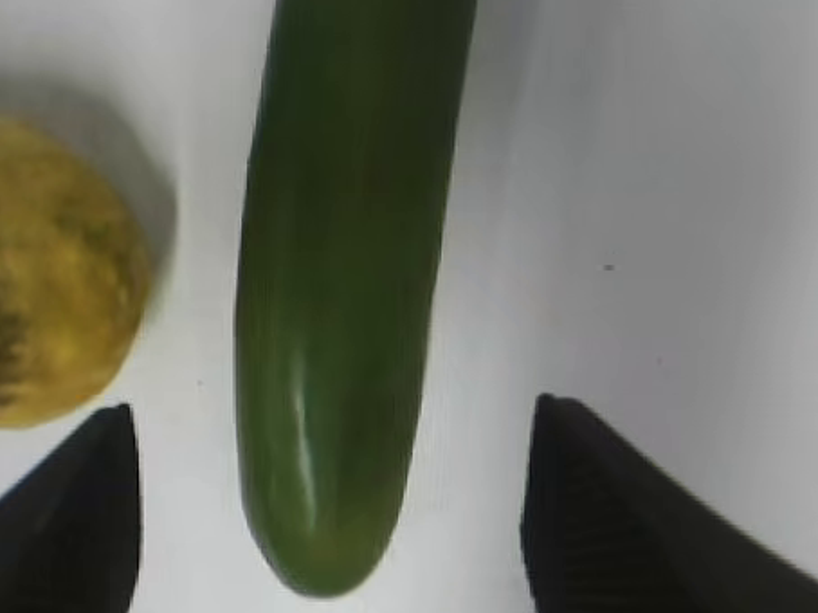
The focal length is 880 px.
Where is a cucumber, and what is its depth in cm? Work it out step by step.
Pixel: (354, 146)
Opposite edges: (243, 215), (439, 242)
Apparent span = sqrt((439 - 243)^2 + (242 - 215)^2) = 198 px
Actual span ≈ 4.4 cm
Distance = focal length * actual span / apparent span = 880 * 4.4 / 198 = 19.6 cm
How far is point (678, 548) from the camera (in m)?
0.081
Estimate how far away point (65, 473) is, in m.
0.096
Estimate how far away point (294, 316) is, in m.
0.183
